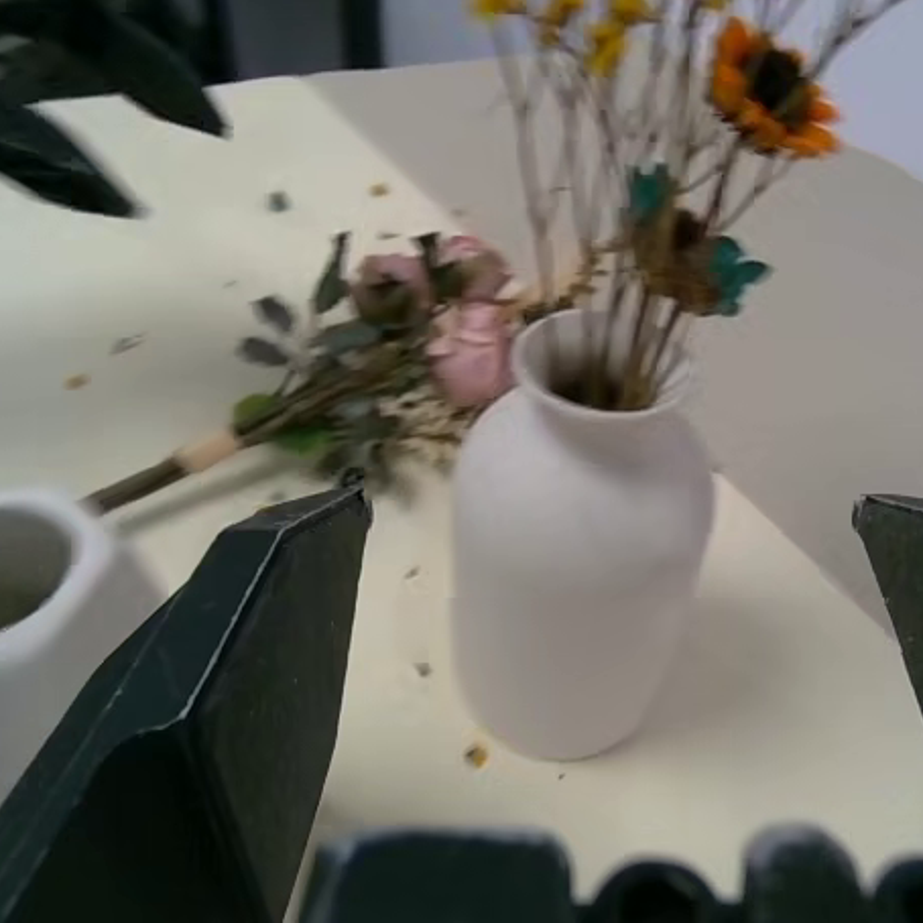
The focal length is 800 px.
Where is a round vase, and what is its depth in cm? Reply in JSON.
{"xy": [584, 505], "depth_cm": 21.5}
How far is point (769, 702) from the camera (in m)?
0.30
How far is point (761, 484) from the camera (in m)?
0.38
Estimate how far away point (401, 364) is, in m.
0.37
